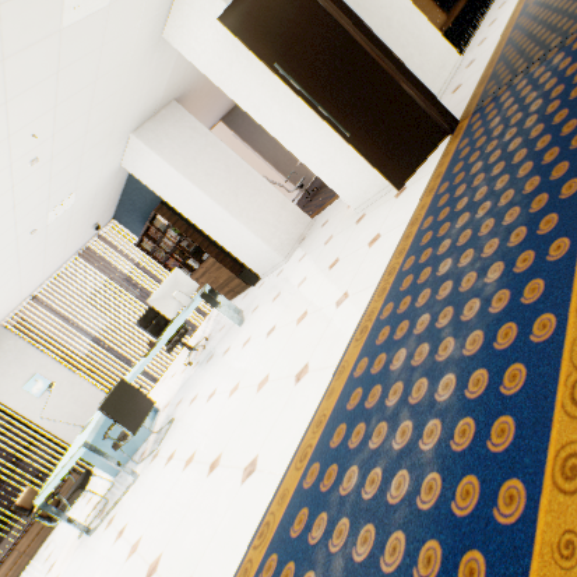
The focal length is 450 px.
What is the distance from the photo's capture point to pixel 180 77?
21.6ft

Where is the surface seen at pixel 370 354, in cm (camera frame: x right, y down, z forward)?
(52, 39, 277)

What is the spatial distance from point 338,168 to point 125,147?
12.0ft

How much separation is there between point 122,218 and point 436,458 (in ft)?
31.4

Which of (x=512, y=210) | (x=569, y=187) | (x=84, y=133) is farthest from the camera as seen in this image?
(x=84, y=133)

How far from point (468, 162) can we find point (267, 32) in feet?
7.62

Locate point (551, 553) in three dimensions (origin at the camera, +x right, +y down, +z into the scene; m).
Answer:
(0.70, 0.70, 1.18)

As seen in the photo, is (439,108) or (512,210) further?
(439,108)

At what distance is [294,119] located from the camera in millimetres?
4895

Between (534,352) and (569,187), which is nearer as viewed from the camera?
(534,352)

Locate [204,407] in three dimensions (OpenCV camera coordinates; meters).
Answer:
(-0.91, 1.32, 5.40)

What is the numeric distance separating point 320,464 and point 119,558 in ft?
9.27

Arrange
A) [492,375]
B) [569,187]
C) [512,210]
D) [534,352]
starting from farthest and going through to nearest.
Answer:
[512,210], [569,187], [492,375], [534,352]

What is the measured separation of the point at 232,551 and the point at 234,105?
463 inches

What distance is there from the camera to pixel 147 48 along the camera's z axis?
16.0ft

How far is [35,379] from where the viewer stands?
29.6 ft

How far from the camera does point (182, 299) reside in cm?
683

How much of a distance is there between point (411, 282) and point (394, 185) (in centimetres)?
200

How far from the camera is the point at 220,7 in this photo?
4.27 m

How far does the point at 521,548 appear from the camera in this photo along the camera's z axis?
1.26 meters

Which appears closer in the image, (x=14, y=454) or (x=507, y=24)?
(x=507, y=24)

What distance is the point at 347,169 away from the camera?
16.6ft

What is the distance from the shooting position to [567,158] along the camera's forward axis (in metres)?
2.27
